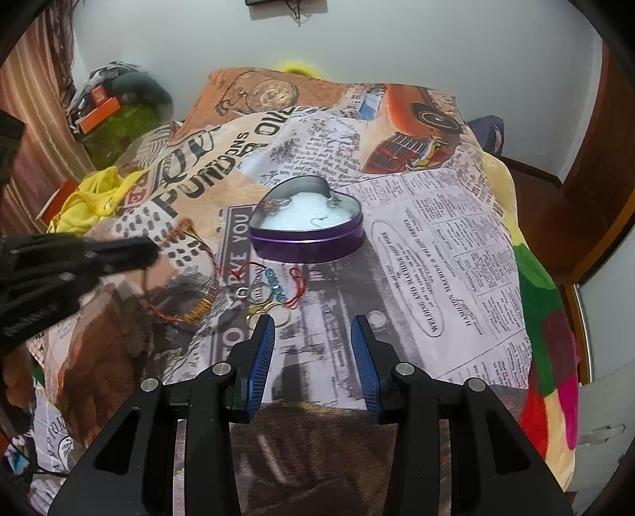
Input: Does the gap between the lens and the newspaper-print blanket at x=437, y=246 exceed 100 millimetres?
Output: yep
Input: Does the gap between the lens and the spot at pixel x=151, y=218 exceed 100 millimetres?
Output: yep
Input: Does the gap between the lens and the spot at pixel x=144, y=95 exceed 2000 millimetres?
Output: nope
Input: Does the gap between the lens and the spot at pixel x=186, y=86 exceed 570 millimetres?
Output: yep
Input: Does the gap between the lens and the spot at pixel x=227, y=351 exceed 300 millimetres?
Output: nope
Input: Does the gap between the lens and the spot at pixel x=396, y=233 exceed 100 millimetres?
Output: yep
